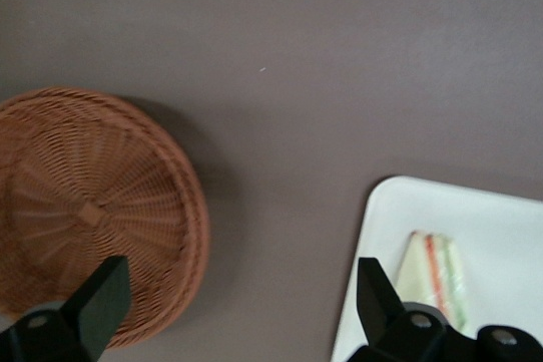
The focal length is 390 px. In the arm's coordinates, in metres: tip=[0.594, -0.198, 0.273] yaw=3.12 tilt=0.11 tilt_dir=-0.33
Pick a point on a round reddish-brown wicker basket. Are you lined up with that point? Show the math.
Round reddish-brown wicker basket: at (68, 181)
Going straight down, the gripper lands at: (287, 151)
Gap right in the picture ≈ -0.252 m
Gap up in the picture ≈ -0.034 m
Picture right, in the arm's axes = (cos(yaw), sin(yaw)) = (cos(3.12), sin(3.12)) = (-1.000, 0.022)
Picture up, in the arm's axes = (-sin(yaw), cos(yaw)) = (-0.022, -1.000)
Move = gap right · picture right + gap up · picture up = -0.252 · (-1.000, 0.022) + (-0.034) · (-0.022, -1.000) = (0.253, 0.028) m
Goal = tip + move = (0.594, -0.198) + (0.253, 0.028) = (0.847, -0.170) m
Distance to move = √(0.253² + 0.028²) = 0.255 m
Lined up (within 0.02 m)? 0.255 ≥ 0.02, so no
